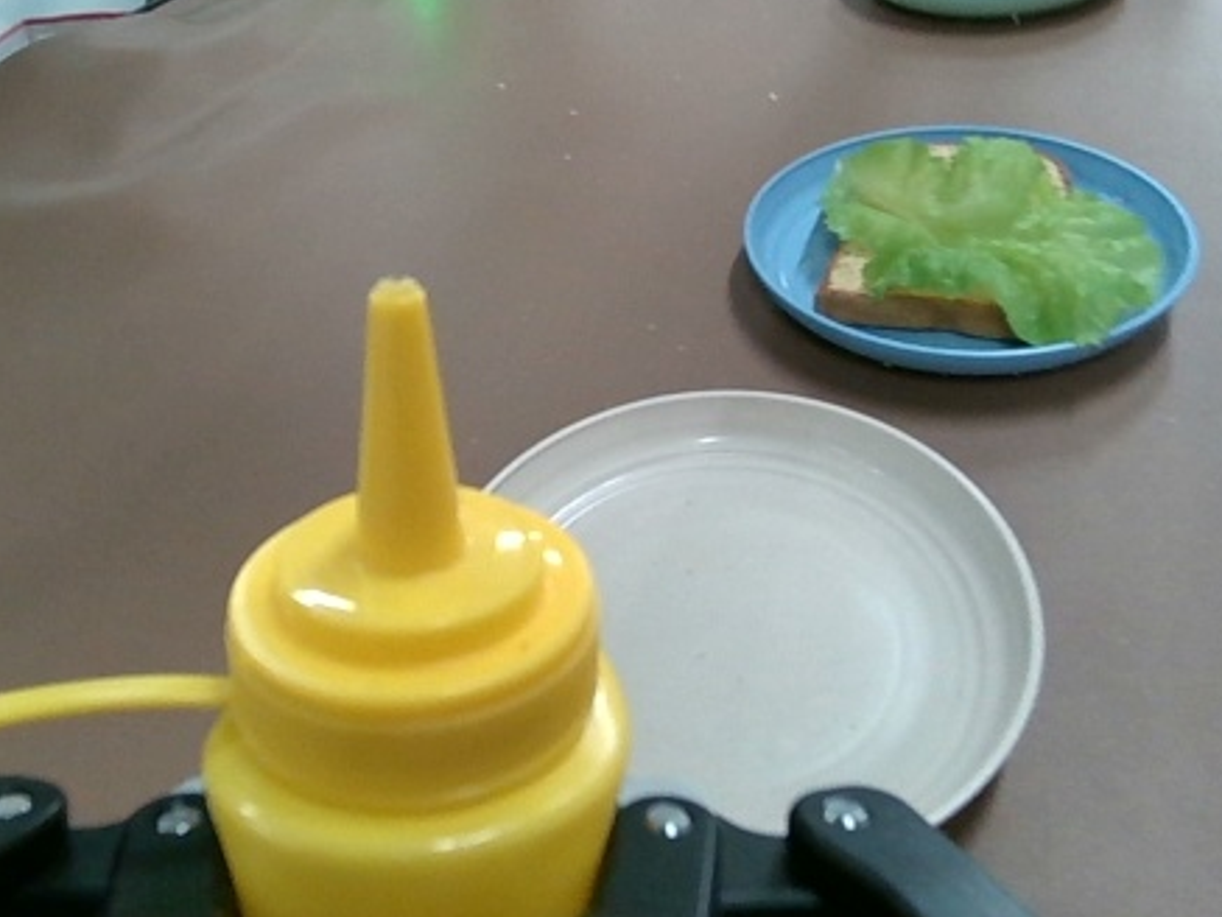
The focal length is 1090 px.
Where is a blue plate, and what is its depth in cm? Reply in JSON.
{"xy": [789, 241], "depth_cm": 53.6}
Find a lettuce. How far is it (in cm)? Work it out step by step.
Position in the image: (968, 225)
Endpoints: (832, 181), (1160, 283)
Span in pixels = √((1160 − 832)² + (283 − 181)²) = 343 px
Actual span ≈ 15.2 cm
Depth = focal length × actual span ÷ span in pixels = 1090 × 15.2 ÷ 343 = 48.3 cm
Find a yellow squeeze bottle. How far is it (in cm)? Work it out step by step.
Position in the image: (418, 742)
Endpoints: (227, 644), (597, 644)
Span in pixels = 597 − 227 = 370 px
Actual span ≈ 3.5 cm
Depth = focal length × actual span ÷ span in pixels = 1090 × 3.5 ÷ 370 = 10.3 cm
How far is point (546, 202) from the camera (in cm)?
62.7
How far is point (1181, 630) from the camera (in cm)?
35.1
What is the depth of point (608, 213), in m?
0.61
